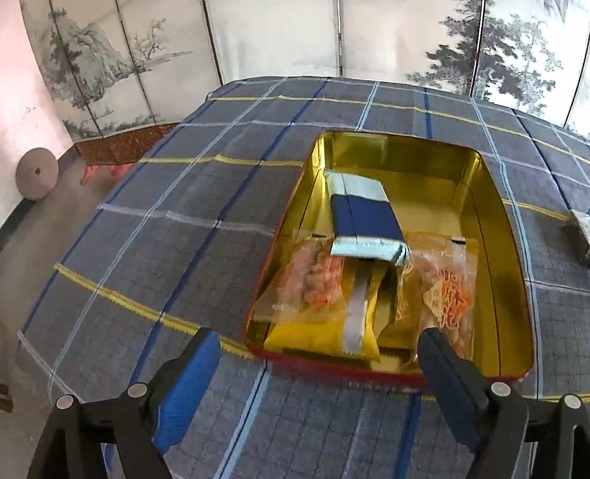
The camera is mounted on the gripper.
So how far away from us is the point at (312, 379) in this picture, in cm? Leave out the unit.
17.4

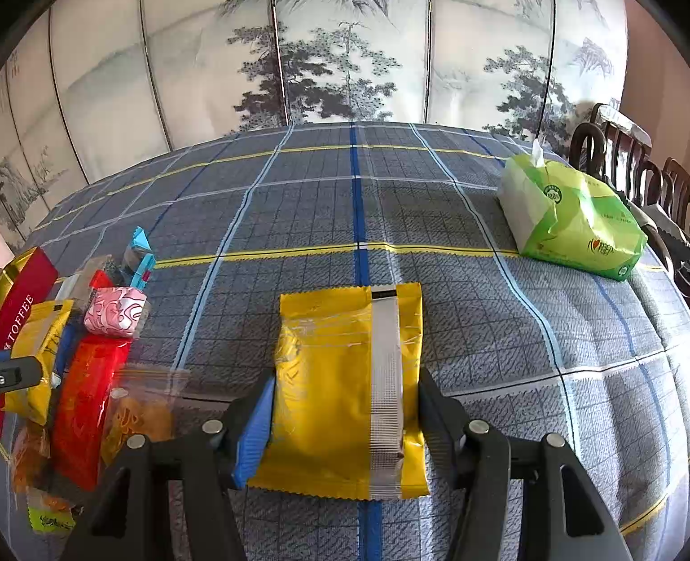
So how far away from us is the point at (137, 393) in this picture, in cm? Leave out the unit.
11.4

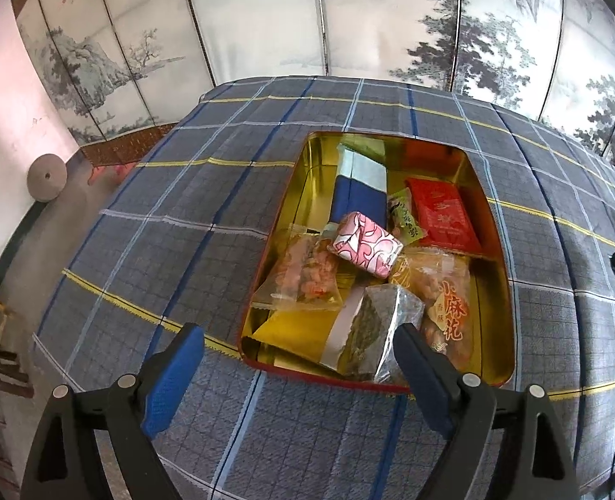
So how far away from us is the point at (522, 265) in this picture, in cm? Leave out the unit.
20.3

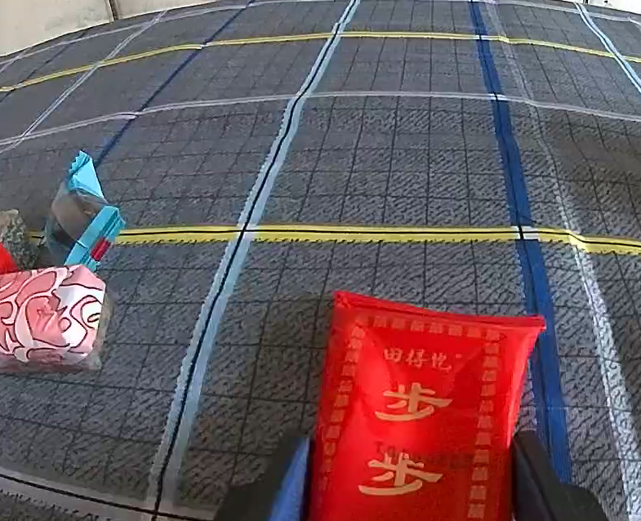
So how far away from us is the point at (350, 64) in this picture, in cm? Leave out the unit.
29.7

